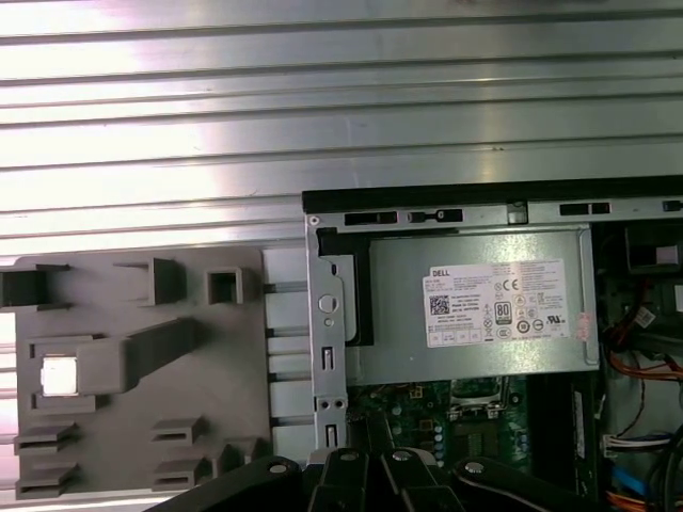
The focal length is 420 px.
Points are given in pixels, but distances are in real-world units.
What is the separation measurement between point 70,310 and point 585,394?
44.1cm

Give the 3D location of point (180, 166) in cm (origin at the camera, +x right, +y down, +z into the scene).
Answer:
(-14.7, -8.6, 38.3)

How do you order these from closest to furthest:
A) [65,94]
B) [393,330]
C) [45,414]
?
[393,330] → [45,414] → [65,94]

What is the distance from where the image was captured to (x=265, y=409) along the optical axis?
0.372m

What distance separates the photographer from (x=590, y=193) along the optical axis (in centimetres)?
21.7

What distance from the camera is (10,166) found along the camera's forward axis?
38.0cm

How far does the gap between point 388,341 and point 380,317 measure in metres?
0.014

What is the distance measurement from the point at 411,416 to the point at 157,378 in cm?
22.4

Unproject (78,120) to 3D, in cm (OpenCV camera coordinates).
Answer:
(-24.1, -12.9, 38.3)

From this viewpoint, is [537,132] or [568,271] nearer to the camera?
[568,271]

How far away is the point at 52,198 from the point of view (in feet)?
1.246

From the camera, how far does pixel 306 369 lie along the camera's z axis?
379 millimetres

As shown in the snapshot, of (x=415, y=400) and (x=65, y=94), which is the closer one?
(x=415, y=400)

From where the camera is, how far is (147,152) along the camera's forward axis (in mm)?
383

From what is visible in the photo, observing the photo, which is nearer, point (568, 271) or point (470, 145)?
point (568, 271)

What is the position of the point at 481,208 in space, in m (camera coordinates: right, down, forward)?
(0.072, -0.027, 0.216)

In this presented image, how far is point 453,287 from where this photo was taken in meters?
0.224

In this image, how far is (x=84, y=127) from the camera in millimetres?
382

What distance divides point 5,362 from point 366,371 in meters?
0.350

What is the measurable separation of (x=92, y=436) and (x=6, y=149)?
10.64 inches

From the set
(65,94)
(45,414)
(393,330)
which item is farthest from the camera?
(65,94)

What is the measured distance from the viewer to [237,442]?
366 mm

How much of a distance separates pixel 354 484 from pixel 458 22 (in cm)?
42.0
